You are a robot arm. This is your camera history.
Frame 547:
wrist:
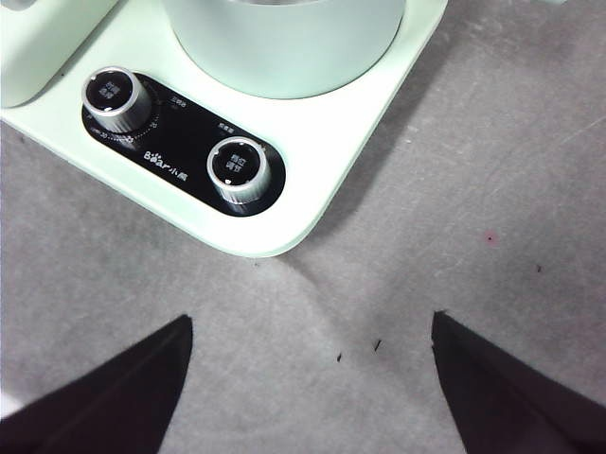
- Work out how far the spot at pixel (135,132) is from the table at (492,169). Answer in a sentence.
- distance from the spot at pixel (135,132) to the table at (492,169) is roughly 24.5 cm
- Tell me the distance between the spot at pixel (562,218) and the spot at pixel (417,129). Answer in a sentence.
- The estimated distance from the spot at pixel (417,129) to the spot at pixel (562,218) is 12.1 cm.
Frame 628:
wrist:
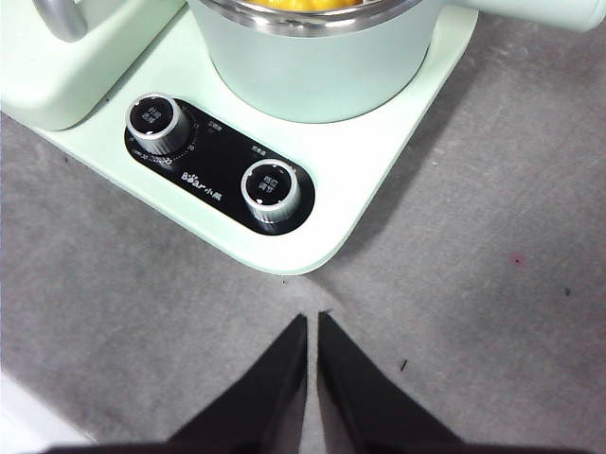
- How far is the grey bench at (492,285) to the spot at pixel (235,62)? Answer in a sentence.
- The real-world distance between the grey bench at (492,285) and the spot at pixel (235,62) is approximately 22.3 cm.
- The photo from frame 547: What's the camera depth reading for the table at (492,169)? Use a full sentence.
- The camera's distance to the table at (492,169) comes out to 31.4 cm.
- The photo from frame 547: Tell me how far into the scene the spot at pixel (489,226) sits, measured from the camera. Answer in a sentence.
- Along the camera's viewing axis, the spot at pixel (489,226) is 30.2 cm out.
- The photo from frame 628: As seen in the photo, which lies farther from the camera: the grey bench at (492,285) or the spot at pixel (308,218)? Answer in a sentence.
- Out of the grey bench at (492,285) and the spot at pixel (308,218), the one further from the camera is the grey bench at (492,285).
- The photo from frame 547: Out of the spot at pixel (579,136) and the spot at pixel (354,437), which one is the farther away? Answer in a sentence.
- Between the spot at pixel (579,136) and the spot at pixel (354,437), the object deeper in the scene is the spot at pixel (579,136).
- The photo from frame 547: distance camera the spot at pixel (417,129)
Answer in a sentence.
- The spot at pixel (417,129) is at a depth of 32.3 cm.
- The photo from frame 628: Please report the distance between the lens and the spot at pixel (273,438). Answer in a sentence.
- The z-distance from the camera to the spot at pixel (273,438) is 7.3 cm.
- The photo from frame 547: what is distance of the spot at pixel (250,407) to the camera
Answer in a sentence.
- The distance from the camera to the spot at pixel (250,407) is 27.1 cm.
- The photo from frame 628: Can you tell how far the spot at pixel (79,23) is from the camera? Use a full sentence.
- The camera's distance to the spot at pixel (79,23) comes out to 25.4 cm.
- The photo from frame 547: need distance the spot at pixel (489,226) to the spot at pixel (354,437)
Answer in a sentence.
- Taking depth into account, the spot at pixel (489,226) and the spot at pixel (354,437) are 16.8 cm apart.
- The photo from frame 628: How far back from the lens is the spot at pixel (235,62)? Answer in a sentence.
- The z-distance from the camera to the spot at pixel (235,62) is 25.0 cm.
